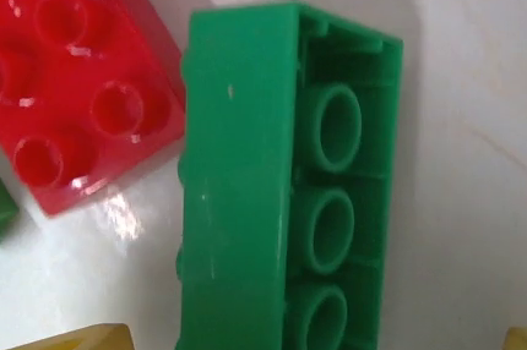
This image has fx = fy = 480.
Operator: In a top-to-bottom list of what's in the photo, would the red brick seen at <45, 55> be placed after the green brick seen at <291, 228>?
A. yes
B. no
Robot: B. no
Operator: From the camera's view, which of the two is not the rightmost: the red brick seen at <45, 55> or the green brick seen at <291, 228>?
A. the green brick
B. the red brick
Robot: B. the red brick
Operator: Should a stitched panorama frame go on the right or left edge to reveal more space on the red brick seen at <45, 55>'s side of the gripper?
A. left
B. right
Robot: A. left
